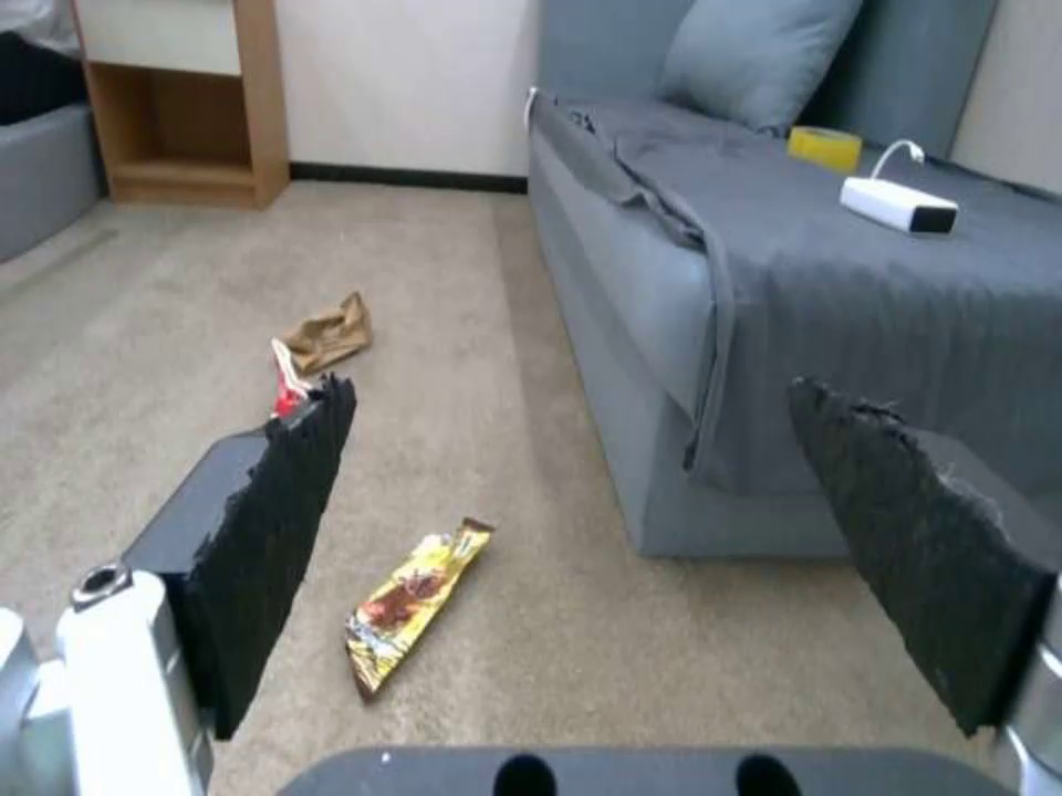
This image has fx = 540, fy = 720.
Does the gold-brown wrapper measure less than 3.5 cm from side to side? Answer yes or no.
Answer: no
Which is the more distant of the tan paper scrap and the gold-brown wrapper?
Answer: It's the tan paper scrap.
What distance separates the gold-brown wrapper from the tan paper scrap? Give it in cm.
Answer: 50.2 cm or so.
